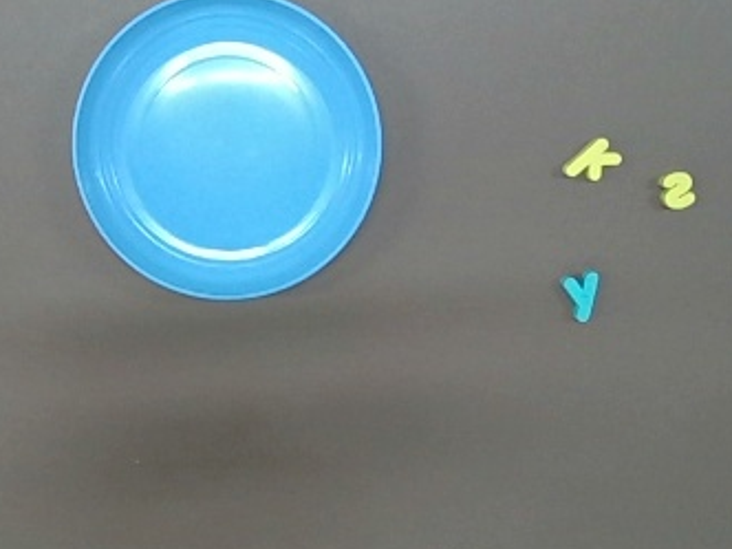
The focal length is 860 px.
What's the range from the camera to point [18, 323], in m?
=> 0.563
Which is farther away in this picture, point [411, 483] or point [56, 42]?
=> point [411, 483]
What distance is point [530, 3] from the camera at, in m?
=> 0.571
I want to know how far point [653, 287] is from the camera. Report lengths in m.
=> 0.617
